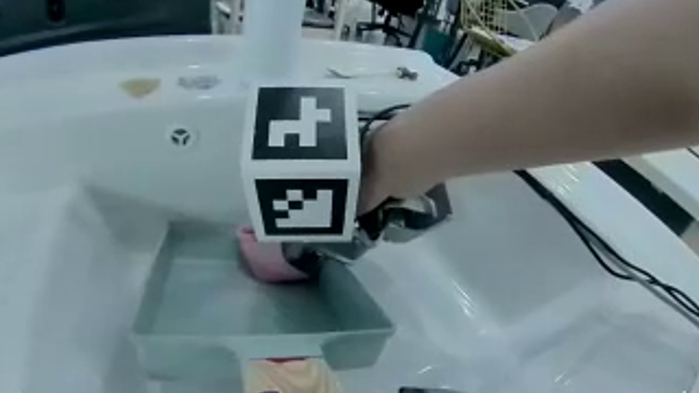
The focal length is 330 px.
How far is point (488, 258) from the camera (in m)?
0.316
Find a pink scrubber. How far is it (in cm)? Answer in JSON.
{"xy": [265, 258], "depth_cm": 30.3}
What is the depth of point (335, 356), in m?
0.193
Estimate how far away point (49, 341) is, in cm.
14.1
